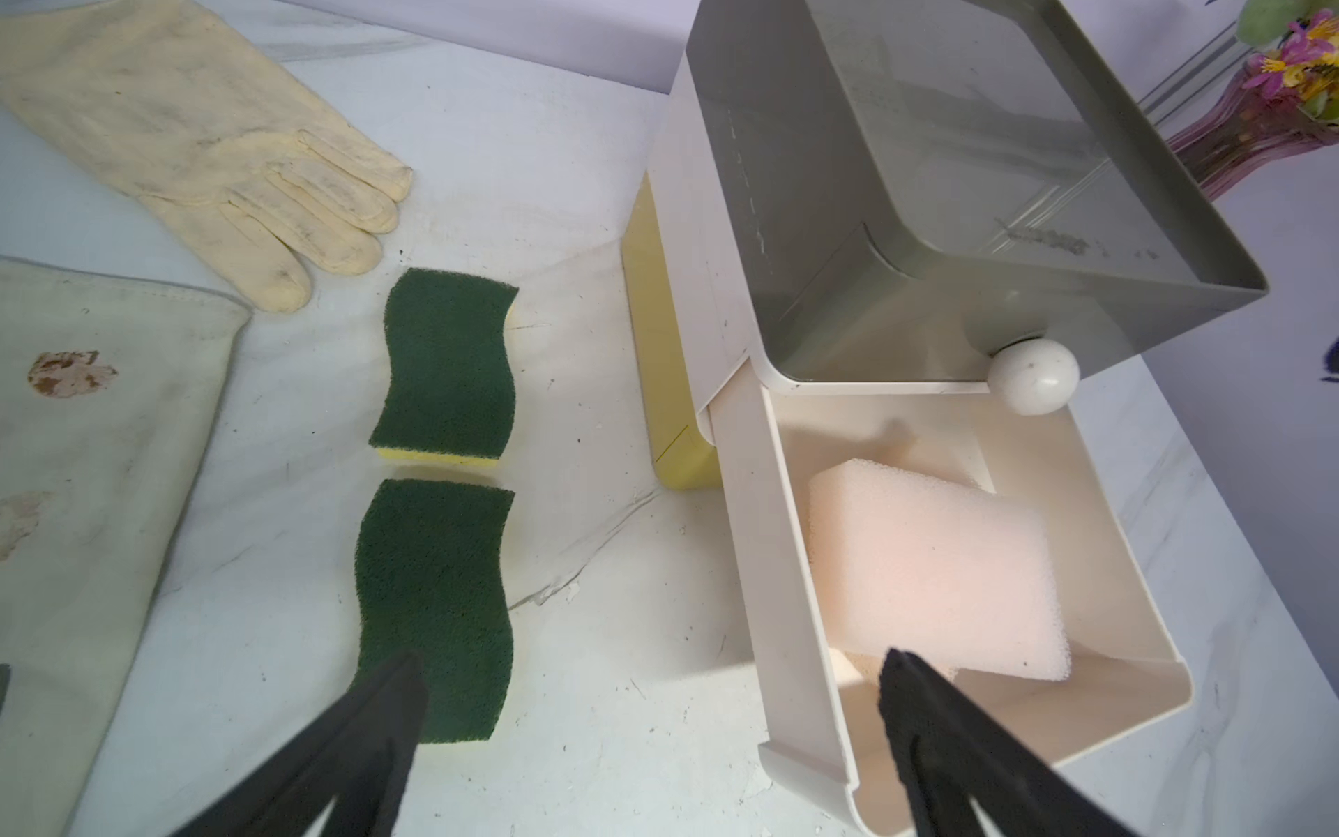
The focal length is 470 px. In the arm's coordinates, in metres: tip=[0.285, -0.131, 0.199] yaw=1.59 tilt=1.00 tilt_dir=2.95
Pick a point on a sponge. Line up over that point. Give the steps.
Sponge: pixel (936, 565)
Spot straight below the gripper: (551, 681)
Error right in the picture ≈ 0.138 m
Error up in the picture ≈ 0.039 m
Picture right, in the arm's axes = (cos(yaw), sin(yaw)) = (cos(1.59), sin(1.59)) = (-0.019, 1.000)
Picture up, in the arm's axes = (-sin(yaw), cos(yaw)) = (-1.000, -0.019)
Move = error right × picture right + error up × picture up = 0.138 × (-0.019, 1.000) + 0.039 × (-1.000, -0.019) = (-0.042, 0.137) m
Target = tip + move = (0.285, -0.131) + (-0.042, 0.137) = (0.243, 0.006) m
Distance to move = √((-0.042)² + 0.137²) = 0.143 m
Lined up before moving (within 0.02 m)? 0.143 ≥ 0.02, so no
